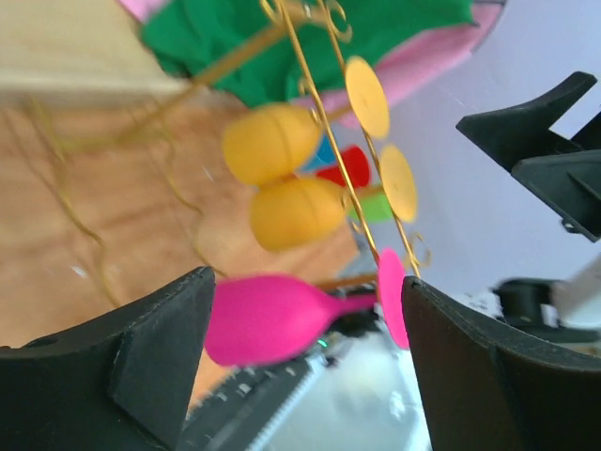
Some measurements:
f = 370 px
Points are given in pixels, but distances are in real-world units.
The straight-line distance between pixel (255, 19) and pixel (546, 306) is 25.7 in.
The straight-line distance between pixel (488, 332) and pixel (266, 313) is 9.1 in.
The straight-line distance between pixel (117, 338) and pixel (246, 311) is 9.2 in.
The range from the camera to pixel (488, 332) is 3.3 in.
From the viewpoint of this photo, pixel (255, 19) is 24.0 in away.
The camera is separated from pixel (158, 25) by 21.3 in.
